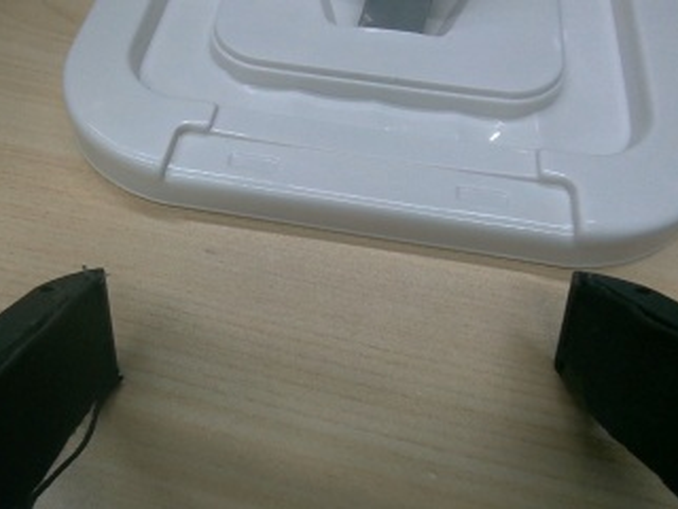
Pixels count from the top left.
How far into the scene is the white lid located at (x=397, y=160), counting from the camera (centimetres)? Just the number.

11.0

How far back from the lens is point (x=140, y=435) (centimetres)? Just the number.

8.6

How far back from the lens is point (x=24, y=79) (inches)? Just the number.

5.0

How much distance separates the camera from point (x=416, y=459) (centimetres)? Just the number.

9.0

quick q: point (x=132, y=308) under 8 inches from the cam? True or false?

True

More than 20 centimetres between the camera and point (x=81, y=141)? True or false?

False

